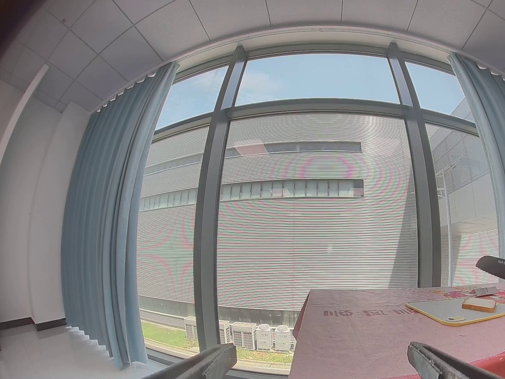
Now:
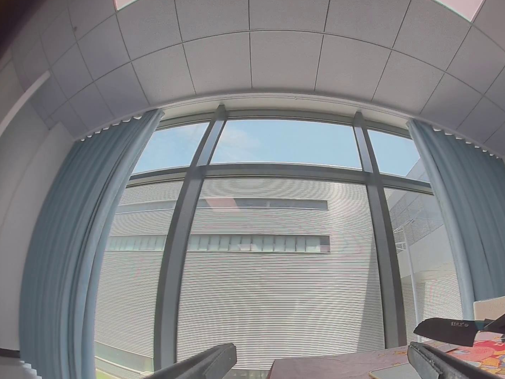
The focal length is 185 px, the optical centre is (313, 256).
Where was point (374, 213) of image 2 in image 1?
[414, 152]
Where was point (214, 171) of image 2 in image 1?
[239, 112]
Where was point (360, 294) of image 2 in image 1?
[394, 239]
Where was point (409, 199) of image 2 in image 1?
[451, 141]
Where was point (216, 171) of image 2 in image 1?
[241, 112]
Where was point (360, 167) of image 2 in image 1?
[398, 101]
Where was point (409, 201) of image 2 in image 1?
[450, 145]
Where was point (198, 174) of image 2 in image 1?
[223, 117]
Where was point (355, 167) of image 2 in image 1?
[392, 100]
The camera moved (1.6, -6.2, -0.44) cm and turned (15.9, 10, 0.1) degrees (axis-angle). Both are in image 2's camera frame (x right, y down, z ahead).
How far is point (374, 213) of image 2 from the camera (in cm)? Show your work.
In image 1: (414, 152)
Lens distortion: too large to triangulate
Depth ~ 139.6 cm
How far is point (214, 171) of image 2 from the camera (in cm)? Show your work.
In image 1: (239, 112)
Lens distortion: too large to triangulate
Depth ~ 131.9 cm
